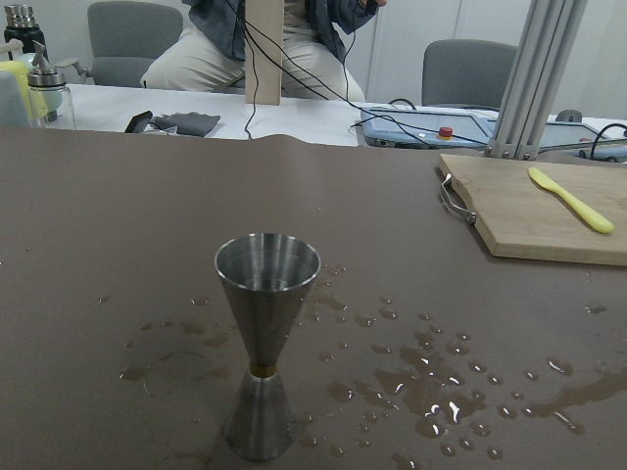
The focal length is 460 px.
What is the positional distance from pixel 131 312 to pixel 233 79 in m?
1.319

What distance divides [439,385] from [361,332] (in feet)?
0.218

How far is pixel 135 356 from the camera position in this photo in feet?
0.987

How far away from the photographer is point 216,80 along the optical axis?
4.741 feet

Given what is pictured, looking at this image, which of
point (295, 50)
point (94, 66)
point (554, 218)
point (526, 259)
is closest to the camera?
point (526, 259)

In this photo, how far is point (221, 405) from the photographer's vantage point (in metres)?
0.273

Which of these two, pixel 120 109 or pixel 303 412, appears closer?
pixel 303 412

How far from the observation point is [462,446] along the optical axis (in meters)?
0.263

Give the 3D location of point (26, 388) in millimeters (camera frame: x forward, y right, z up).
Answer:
(273, -173, -91)

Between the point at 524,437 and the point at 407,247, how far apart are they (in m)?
0.211

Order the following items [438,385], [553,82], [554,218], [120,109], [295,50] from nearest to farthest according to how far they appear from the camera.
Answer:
[438,385], [554,218], [553,82], [120,109], [295,50]

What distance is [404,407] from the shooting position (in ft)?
0.926

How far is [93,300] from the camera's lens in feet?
1.135

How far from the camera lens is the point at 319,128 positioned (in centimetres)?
108.5

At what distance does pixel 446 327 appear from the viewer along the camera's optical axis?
1.146 feet

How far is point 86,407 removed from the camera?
0.264 meters

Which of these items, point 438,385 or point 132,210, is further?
point 132,210

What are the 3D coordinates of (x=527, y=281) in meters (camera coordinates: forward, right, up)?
(0.411, 0.193, -0.040)

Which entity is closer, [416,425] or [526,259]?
[416,425]

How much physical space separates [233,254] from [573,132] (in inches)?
45.44

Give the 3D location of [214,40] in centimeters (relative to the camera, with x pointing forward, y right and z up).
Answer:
(148.3, -32.6, 64.2)

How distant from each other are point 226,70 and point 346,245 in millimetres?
1218

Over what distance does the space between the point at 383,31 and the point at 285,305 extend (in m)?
2.420
